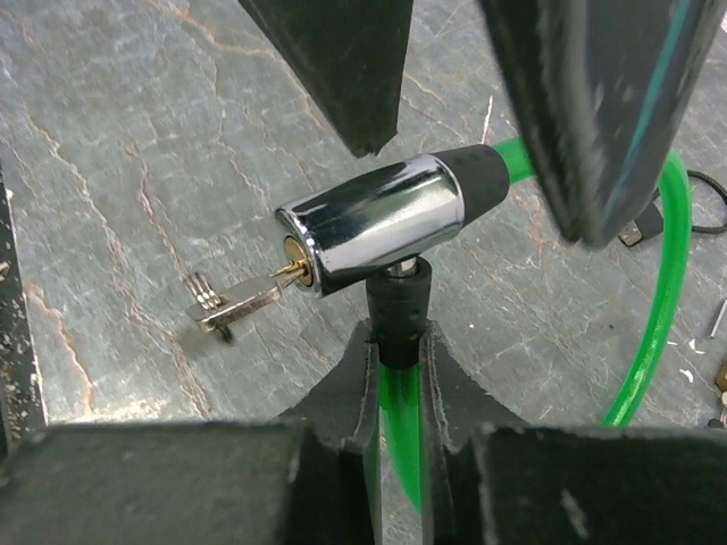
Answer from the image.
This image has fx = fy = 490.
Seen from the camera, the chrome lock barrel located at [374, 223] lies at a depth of 0.102 m.
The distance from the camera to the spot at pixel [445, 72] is 0.395 m.
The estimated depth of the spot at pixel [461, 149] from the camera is 0.121 m.
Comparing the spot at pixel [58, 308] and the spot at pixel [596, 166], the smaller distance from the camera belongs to the spot at pixel [596, 166].
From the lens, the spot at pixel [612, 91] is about 0.055 m away.
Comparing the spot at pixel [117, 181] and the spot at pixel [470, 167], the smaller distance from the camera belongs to the spot at pixel [470, 167].
